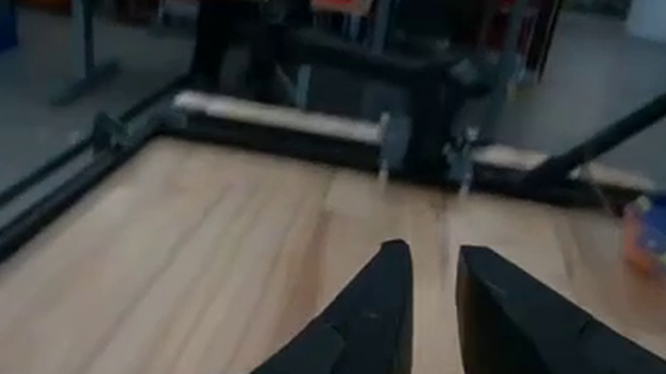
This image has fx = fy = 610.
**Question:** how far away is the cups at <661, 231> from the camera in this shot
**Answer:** It's 60.7 centimetres away.

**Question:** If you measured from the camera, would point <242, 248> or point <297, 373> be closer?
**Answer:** Point <297, 373>, I think.

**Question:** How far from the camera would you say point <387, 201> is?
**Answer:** Roughly 75.1 centimetres.

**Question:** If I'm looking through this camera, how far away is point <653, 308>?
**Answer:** Its depth is about 59.9 centimetres.

